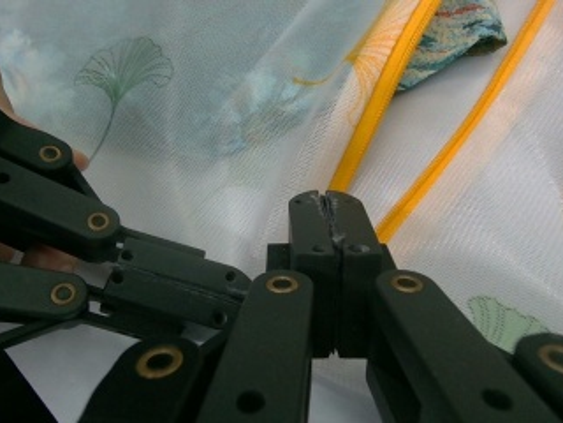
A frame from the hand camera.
(1) What distance separates the point at (240, 67) from the camera?
Solution: 171 mm
(2) i need the depth for the point at (299, 214)
Solution: 89 mm
(3) How distant is the point at (338, 251) from the point at (521, 210)?
Solution: 66 mm
(4) Is distance camera to the point at (127, 210) smaller than 200 mm?
Solution: yes
(5) How far into the scene is the point at (521, 210), counting from the camera?
Solution: 108 mm
(6) What's the distance from my viewpoint to the point at (53, 152)?
Solution: 103 mm
(7) what's the gap in depth from the point at (338, 251) to the point at (472, 305)
Solution: 24 mm
